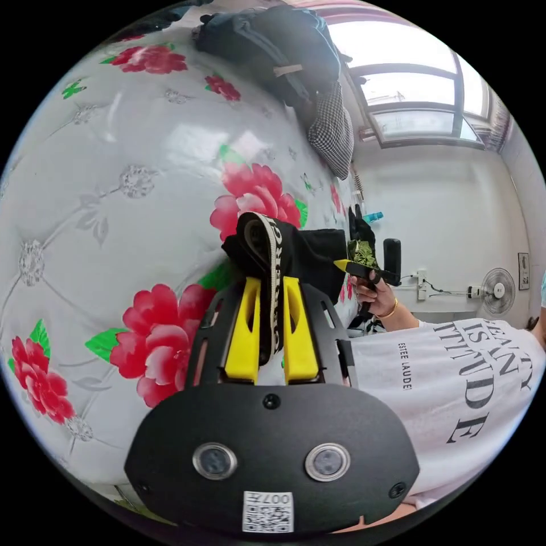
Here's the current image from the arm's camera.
Prompt: Order the point at (142, 267) and the point at (319, 210) by distance to the camera: which is closest?
Response: the point at (142, 267)

Prompt: Order the point at (226, 341) and the point at (320, 169) by distance to the camera: which is closest?
Response: the point at (226, 341)

Prompt: Order the point at (224, 156) and the point at (313, 335) by distance to the camera: which is closest?
Response: the point at (313, 335)

Prompt: What is the distance between the camera and the point at (200, 152)?
Response: 14.0 cm

Prompt: What distance is there between the point at (142, 267) and the point at (200, 152)?
Response: 13.8 cm

